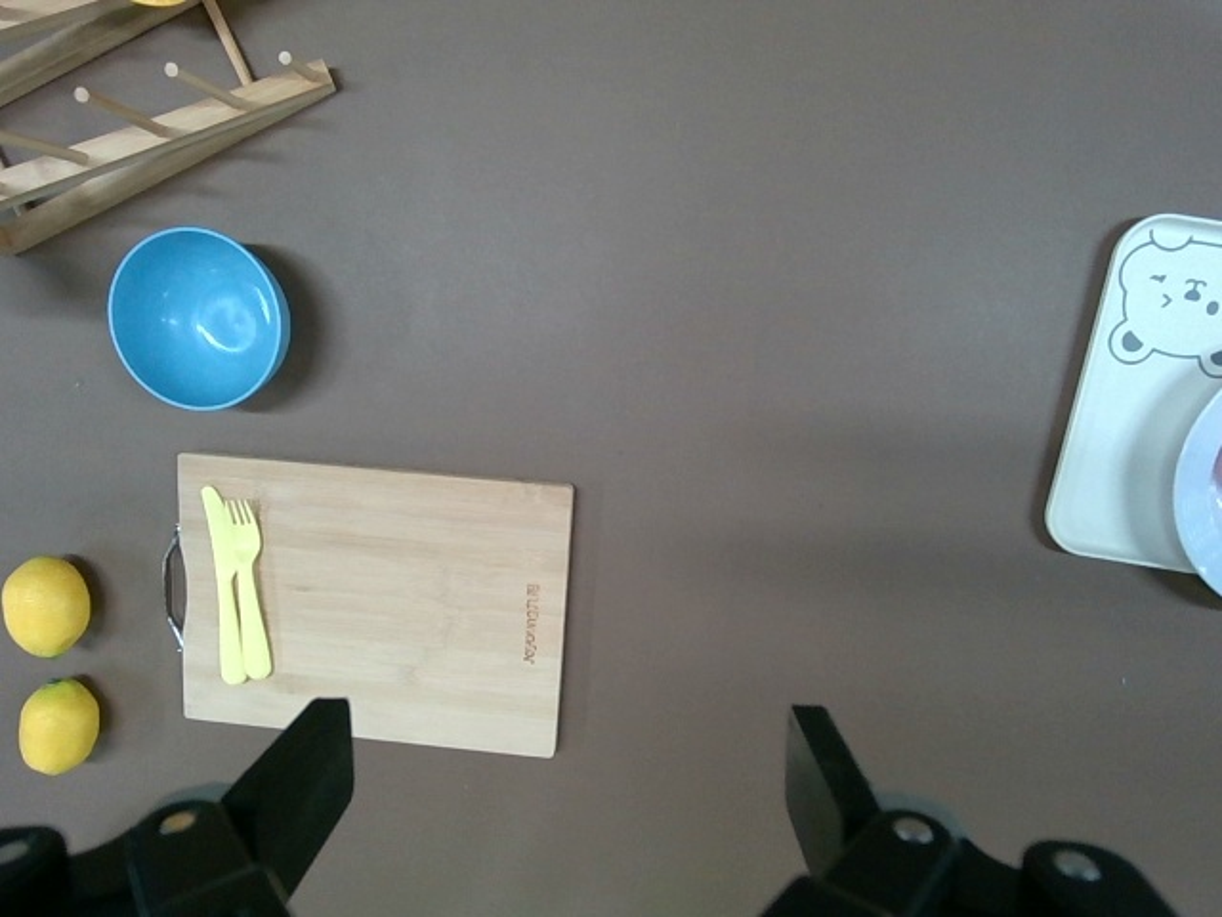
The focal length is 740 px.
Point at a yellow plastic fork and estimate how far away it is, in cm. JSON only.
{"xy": [249, 543], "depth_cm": 61.2}
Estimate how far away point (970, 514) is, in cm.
59.9
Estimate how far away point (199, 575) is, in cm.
62.5
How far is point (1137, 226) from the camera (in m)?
0.557
